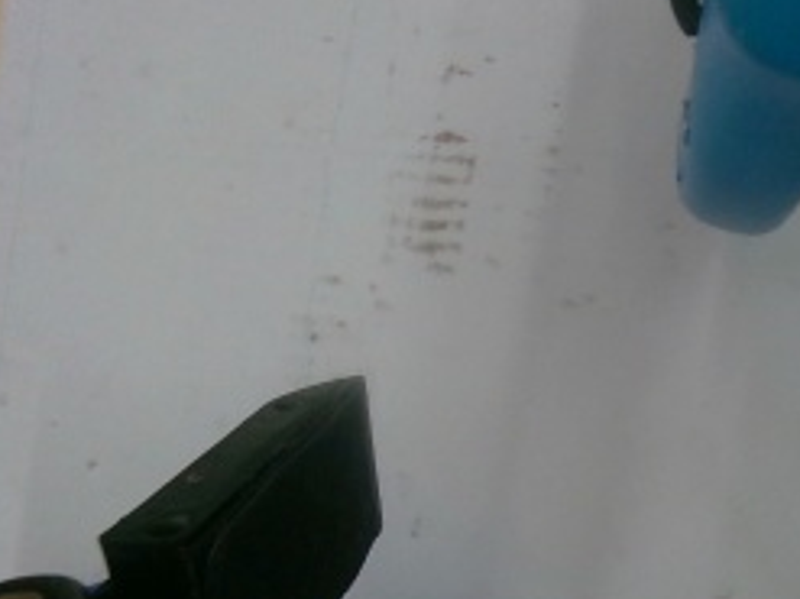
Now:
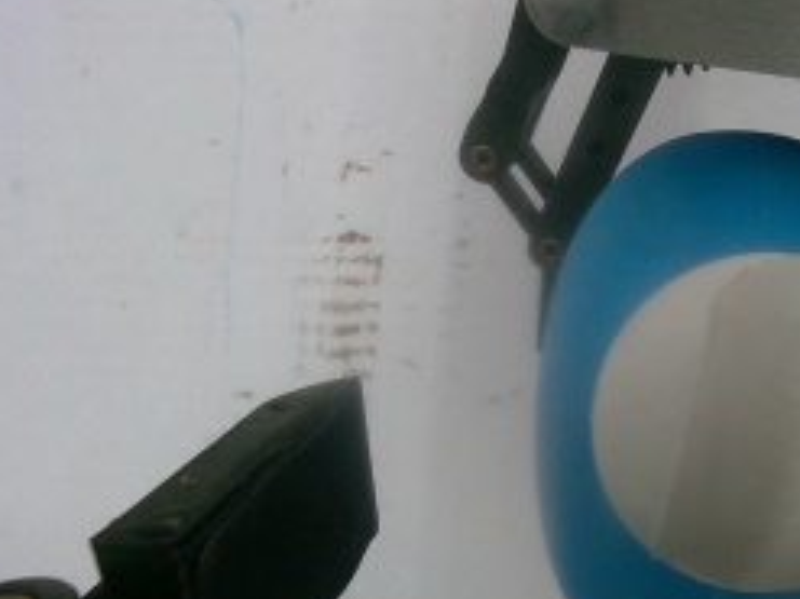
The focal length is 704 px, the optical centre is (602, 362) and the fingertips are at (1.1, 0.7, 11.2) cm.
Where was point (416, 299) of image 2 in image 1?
[503, 200]
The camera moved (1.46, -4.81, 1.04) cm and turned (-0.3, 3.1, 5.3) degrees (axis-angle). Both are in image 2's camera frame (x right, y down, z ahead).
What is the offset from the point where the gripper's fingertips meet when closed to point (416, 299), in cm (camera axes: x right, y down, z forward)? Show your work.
In image 1: (503, 200)
Lens distortion: small
Without the rotation = (503, 200) rotated by (0.3, -3.1, -5.3) degrees = (449, 206)
Disparity in y = 206 − 299 = -93 px
Pixels from centre = 206 − 362 = -156 px
Depth = (focal length × move down − pixels from centre × move ahead) / disparity = (704 × (-4.81) − (-156) × 1.04) / (-93) = (-3386.24 − (-162.24)) / (-93) = -3224 / (-93) = 34.7 cm
Right of the camera = (x − centre x) × depth / focal length = (416 − 602) × 34.7 / 704 = -9.2 cm
Down from the camera = (y − centre y) × depth / focal length = (299 − 362) × 34.7 / 704 = -3.1 cm
From the fingertips = (right, down, depth) − fingertips = (-9.2, -3.1, 34.7) − (1.1, 0.7, 11.2) = (-10.3, -3.8, 23.5) cm
Between the fingers? no
